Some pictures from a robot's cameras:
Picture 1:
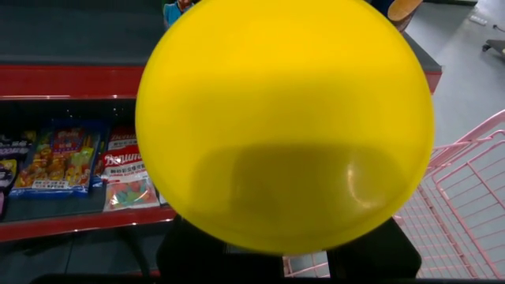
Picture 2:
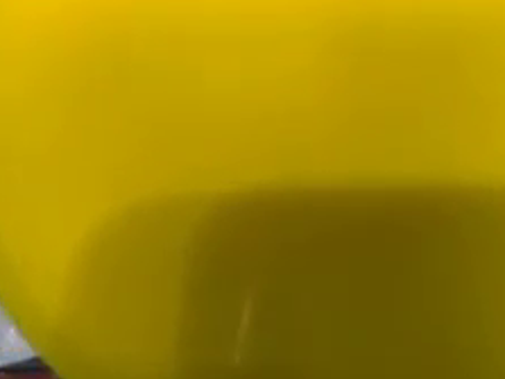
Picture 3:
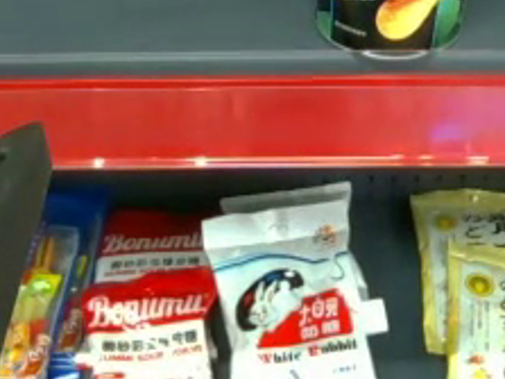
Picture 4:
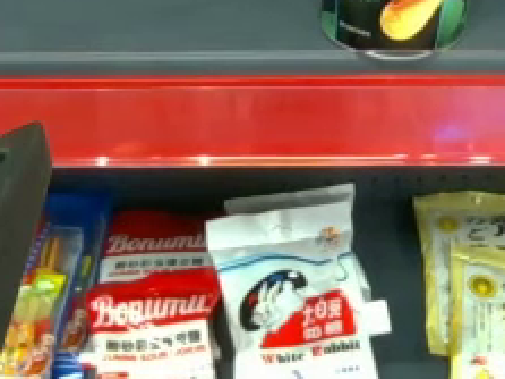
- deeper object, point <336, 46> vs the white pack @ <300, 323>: the white pack @ <300, 323>
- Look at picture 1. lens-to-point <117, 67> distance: 31.8 cm
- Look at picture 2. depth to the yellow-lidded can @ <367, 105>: 6.5 cm
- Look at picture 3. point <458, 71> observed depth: 31.1 cm
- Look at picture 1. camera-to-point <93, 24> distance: 37.4 cm
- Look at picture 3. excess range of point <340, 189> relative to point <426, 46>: 45.6 cm
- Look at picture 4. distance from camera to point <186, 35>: 33.9 cm
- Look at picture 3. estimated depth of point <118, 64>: 32.0 cm
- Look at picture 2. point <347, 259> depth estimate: 6.4 cm
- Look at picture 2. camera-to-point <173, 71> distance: 6.7 cm
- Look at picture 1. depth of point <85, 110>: 74.5 cm
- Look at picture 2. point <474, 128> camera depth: 6.5 cm
